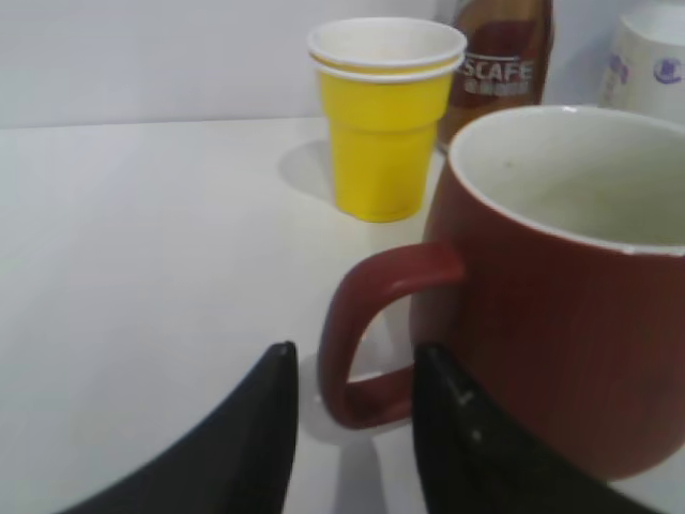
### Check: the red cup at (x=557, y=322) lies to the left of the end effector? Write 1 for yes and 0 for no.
0

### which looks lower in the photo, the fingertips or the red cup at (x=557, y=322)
the fingertips

